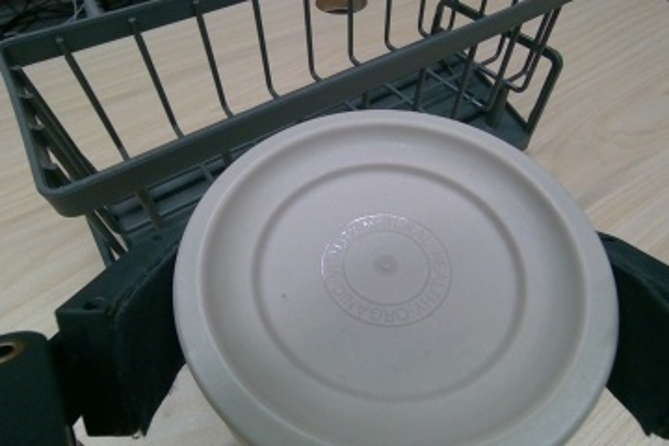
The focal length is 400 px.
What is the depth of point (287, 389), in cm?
6.6
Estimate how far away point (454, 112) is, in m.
0.21
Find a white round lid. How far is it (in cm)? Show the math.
Pixel: (398, 314)
Edges: (175, 278), (612, 278)
Size in the image = 612 - 175 = 437 px
True size ~ 7.8 cm
Distance from the camera = focal length * true size / size in the image = 400 * 7.8 / 437 = 7.1 cm
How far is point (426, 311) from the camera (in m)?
0.08
